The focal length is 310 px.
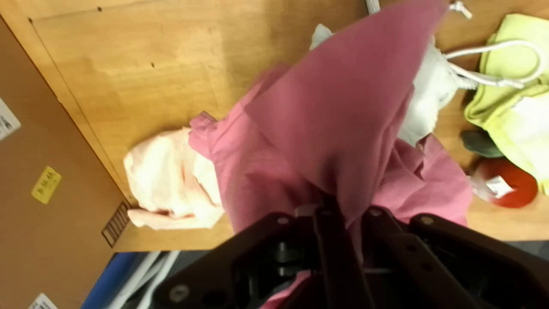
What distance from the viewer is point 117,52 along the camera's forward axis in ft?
1.421

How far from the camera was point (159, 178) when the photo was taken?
47.9 cm

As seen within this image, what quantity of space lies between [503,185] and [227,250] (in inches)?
17.17

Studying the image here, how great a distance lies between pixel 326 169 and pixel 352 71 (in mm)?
51

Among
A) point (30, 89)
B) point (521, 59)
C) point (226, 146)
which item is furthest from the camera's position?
point (30, 89)

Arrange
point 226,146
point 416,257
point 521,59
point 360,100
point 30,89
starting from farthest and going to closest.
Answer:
point 30,89, point 521,59, point 226,146, point 360,100, point 416,257

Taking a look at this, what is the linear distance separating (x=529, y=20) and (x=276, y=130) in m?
0.370

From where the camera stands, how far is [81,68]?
450mm

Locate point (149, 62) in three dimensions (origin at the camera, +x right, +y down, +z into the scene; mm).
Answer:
(-176, -130, 437)

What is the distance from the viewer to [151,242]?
2.140ft

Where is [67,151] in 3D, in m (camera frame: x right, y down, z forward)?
(-0.317, -0.007, 0.478)

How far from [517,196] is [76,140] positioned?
0.646 meters

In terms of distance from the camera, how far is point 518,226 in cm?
53.9

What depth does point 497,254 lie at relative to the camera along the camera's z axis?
100 mm

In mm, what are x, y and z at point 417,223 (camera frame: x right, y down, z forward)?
(54, 25, 119)

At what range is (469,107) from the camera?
41.2cm

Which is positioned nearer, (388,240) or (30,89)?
(388,240)

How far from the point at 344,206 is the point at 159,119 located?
0.413 meters

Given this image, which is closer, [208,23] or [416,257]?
[416,257]

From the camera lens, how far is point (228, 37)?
409 millimetres

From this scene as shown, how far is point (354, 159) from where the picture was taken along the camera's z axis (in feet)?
0.477

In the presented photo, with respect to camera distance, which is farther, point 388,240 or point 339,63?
point 339,63

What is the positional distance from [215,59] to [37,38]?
0.811 feet
